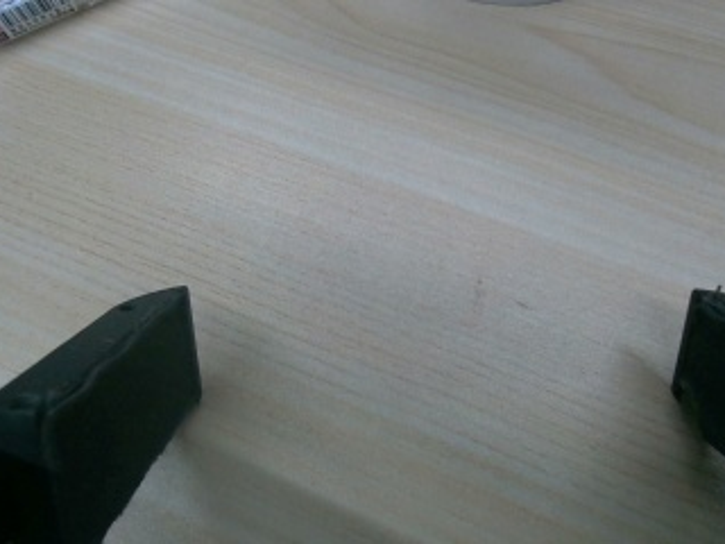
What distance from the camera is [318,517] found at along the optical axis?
0.090m

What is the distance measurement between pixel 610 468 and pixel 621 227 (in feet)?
0.180

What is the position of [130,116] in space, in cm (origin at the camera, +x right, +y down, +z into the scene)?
(-6.2, -4.2, 13.5)

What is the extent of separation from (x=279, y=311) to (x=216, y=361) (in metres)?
0.016

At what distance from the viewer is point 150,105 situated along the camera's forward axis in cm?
13.6

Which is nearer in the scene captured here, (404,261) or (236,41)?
(404,261)

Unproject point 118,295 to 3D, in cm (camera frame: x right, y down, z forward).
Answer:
(-5.4, 0.5, 11.3)

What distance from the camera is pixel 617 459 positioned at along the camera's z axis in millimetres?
91

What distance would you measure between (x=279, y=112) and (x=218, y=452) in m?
0.086

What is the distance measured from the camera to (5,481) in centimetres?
5.6

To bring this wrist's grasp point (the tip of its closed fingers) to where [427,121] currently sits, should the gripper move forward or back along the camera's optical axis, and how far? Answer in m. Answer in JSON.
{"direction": "forward", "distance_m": 0.018}

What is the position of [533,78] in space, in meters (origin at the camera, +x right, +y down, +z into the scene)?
(0.048, -0.054, 0.135)

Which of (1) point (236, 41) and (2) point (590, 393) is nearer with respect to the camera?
(2) point (590, 393)

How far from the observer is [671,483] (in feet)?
0.291

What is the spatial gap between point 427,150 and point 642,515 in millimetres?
92

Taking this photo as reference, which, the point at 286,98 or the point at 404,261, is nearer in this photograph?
the point at 404,261

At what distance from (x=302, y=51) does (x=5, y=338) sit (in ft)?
0.342

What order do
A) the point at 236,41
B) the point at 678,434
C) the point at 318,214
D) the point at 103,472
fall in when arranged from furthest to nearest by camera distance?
the point at 236,41, the point at 318,214, the point at 678,434, the point at 103,472

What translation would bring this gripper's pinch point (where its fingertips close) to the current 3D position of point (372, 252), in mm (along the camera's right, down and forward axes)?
(-13, -13, 2)

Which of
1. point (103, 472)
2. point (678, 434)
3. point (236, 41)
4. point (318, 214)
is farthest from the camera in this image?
point (236, 41)

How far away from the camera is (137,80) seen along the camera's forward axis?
0.462 feet

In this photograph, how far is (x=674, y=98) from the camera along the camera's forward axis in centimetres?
13.0

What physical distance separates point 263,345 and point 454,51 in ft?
0.327

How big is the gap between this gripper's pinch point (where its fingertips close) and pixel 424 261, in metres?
0.011

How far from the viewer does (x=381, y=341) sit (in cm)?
10.4

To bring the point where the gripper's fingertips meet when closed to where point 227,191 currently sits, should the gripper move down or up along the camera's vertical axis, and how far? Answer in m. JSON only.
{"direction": "up", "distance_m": 0.028}

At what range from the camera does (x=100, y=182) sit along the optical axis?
0.126m
